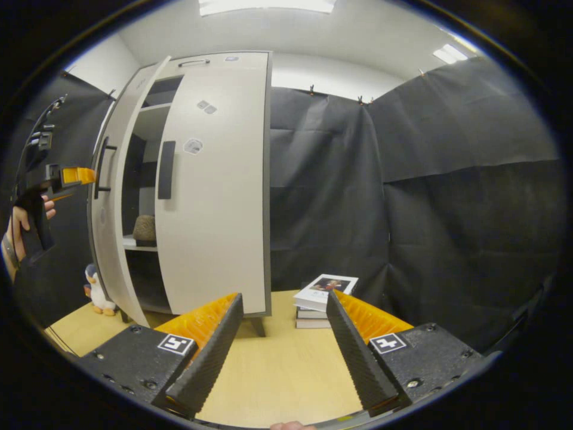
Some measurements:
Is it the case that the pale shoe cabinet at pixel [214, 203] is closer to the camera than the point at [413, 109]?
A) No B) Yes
B
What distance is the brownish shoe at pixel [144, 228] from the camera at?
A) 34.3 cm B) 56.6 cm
A
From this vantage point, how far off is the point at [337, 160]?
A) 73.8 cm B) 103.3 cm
B
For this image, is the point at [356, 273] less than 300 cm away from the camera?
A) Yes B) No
A
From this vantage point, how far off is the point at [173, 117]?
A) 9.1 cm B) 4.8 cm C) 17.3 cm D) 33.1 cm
D
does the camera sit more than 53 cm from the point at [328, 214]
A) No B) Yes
B
